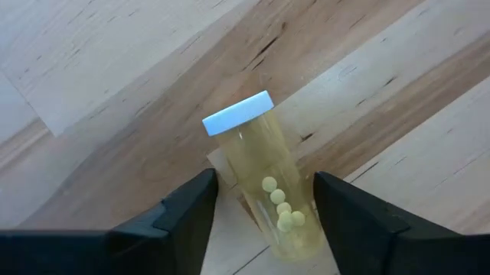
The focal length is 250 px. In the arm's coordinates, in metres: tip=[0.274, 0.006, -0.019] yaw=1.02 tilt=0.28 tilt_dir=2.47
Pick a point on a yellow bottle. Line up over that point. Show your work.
Yellow bottle: pixel (267, 194)
Where the gripper would land: (269, 182)
Offset right in the image ~ -0.002 m
Offset up in the image ~ 0.000 m
Image right, in the arm's axes = (cos(yaw), sin(yaw)) = (cos(1.02), sin(1.02)) = (0.523, 0.852)
Image up, in the arm's axes = (-sin(yaw), cos(yaw)) = (-0.852, 0.523)
Move = offset right * image right + offset up * image up = -0.002 * (0.523, 0.852) + 0.000 * (-0.852, 0.523) = (-0.001, -0.002) m
Goal = tip + move = (0.274, 0.006) + (-0.001, -0.002) = (0.273, 0.004) m
Length of the move = sqrt((-0.001)**2 + (-0.002)**2) = 0.002 m
Lined up before the move (within 0.02 m)? 0.002 < 0.02, so yes
